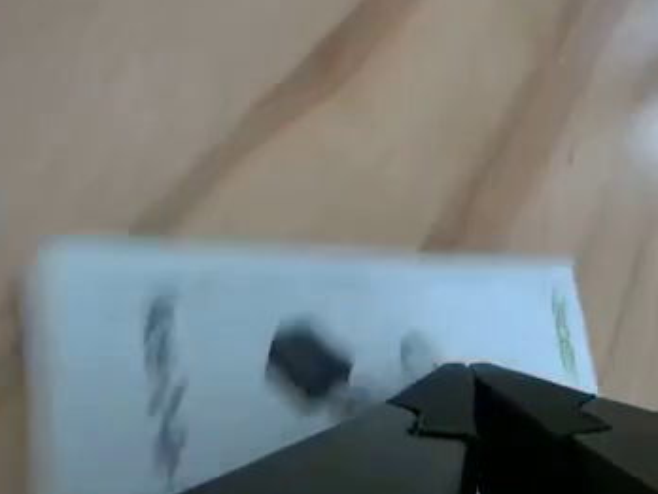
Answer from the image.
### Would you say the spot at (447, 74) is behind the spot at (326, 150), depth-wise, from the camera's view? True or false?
true

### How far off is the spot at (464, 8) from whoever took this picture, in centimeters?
14.6

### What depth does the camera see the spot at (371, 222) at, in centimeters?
11.5

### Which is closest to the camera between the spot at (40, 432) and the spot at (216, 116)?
spot at (40, 432)

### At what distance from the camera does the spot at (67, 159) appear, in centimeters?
8.8

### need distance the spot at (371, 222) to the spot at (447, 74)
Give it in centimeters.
4.4

